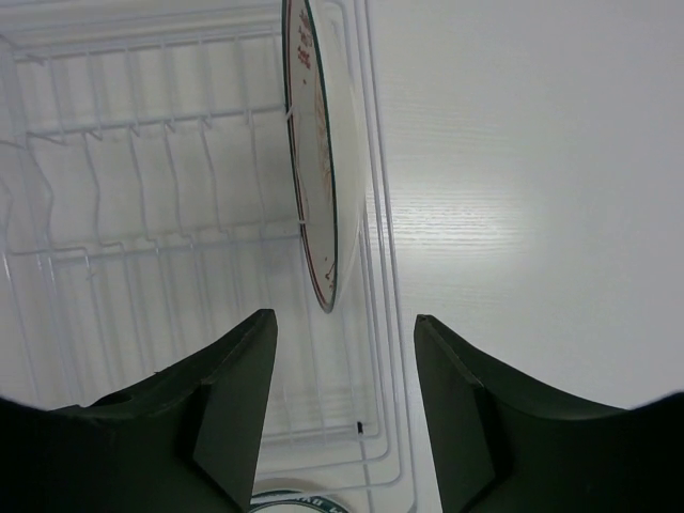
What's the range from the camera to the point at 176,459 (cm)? 6.6 centimetres
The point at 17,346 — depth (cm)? 38.6 centimetres
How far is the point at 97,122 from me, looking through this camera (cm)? 35.8 centimetres
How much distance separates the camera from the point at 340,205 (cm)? 19.0 centimetres
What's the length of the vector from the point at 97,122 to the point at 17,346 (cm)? 22.1 centimetres
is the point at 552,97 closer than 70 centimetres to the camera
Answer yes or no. yes
